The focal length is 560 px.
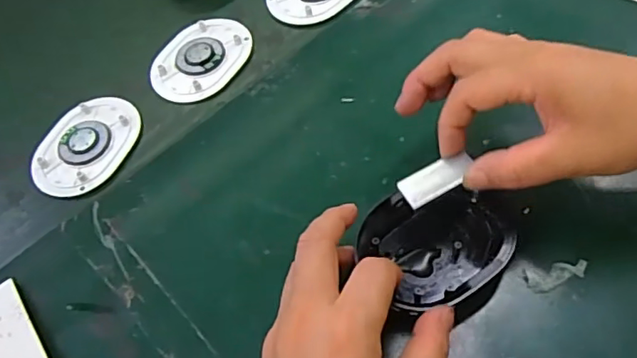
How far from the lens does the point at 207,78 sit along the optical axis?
43.4 centimetres

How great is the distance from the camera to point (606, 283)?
30.6 centimetres

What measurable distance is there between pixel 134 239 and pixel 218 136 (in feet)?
0.302

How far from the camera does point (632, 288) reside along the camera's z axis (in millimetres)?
303

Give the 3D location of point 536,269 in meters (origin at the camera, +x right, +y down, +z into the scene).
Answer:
(0.123, 0.051, 0.313)

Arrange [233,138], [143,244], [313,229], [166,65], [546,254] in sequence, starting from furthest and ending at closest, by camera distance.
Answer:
[166,65]
[233,138]
[143,244]
[546,254]
[313,229]

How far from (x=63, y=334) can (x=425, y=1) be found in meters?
0.352

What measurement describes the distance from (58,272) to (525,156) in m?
0.289

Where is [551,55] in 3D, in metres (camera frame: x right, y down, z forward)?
(0.117, -0.062, 0.279)

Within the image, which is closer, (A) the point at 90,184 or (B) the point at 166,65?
(A) the point at 90,184

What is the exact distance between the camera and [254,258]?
0.343 m

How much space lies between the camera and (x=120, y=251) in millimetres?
359

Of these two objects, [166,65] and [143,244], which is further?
[166,65]

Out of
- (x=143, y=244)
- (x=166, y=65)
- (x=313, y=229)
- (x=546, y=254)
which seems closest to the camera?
(x=313, y=229)

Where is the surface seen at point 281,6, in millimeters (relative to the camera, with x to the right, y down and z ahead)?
(-31, -146, 469)

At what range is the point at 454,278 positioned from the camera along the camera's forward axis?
319 millimetres

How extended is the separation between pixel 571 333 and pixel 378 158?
0.154 m

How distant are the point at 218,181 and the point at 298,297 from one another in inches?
5.59

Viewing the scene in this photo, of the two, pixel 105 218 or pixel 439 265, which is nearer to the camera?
pixel 439 265

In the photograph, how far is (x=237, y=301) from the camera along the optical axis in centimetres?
32.8

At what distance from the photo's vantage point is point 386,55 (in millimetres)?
419

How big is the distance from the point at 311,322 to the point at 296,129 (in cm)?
17.6

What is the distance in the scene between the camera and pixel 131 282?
34.8 cm
